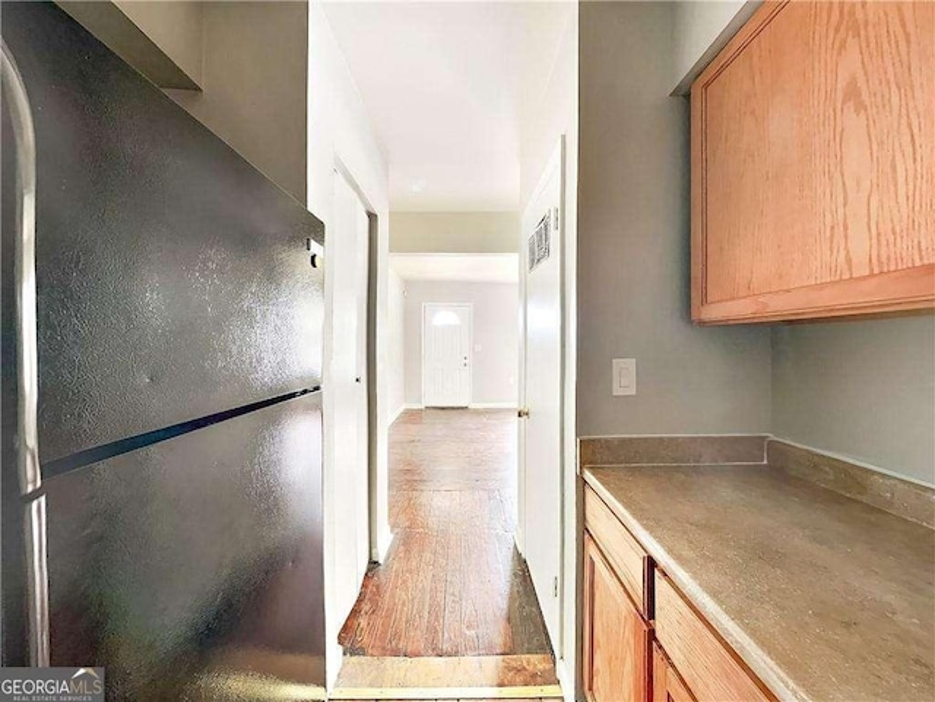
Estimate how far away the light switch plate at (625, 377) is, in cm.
153.4
